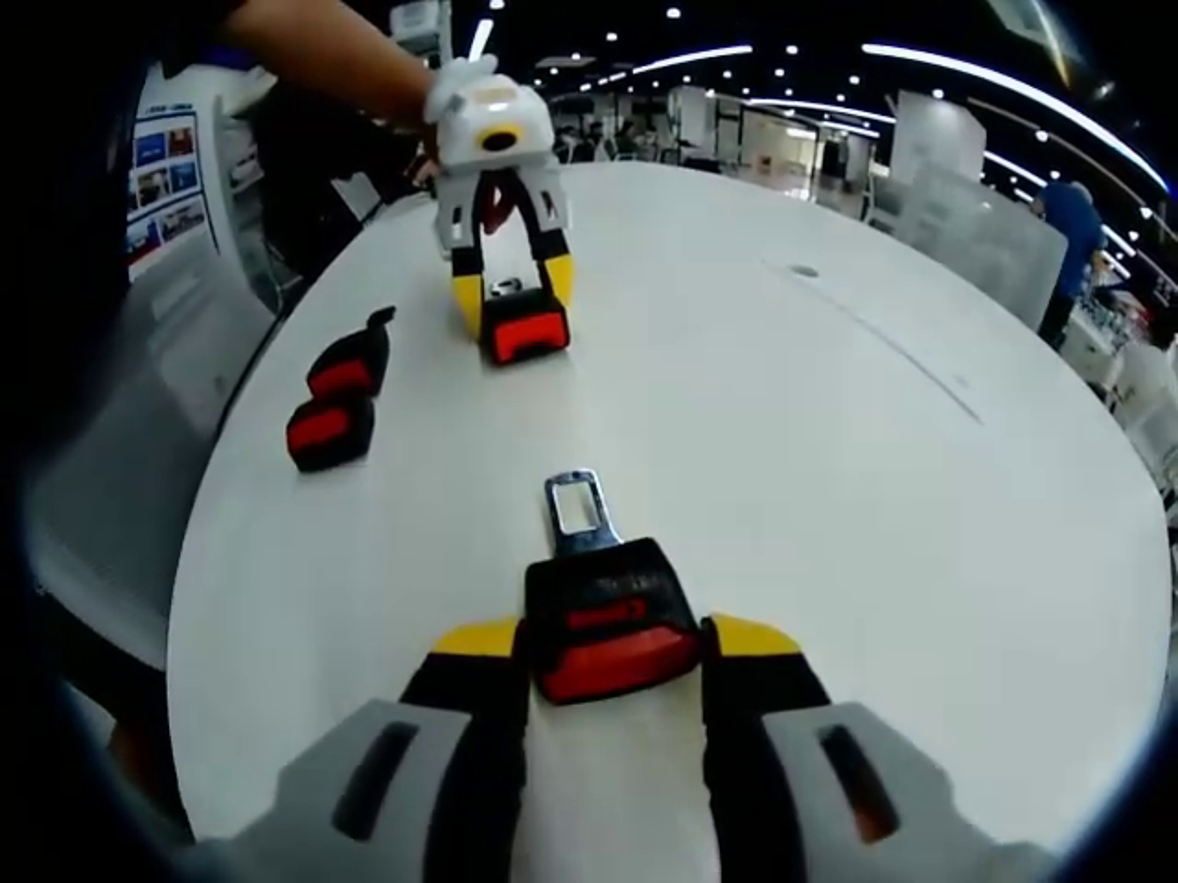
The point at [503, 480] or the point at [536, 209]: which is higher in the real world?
It's the point at [536, 209].
